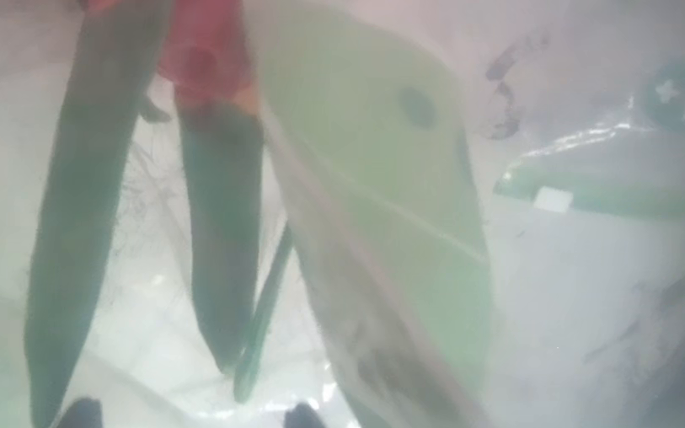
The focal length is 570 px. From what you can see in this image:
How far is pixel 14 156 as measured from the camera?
0.198 metres

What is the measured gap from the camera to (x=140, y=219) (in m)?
0.226

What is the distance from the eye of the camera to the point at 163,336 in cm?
24.3

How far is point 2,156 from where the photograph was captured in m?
0.196

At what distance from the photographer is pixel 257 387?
26.7 centimetres
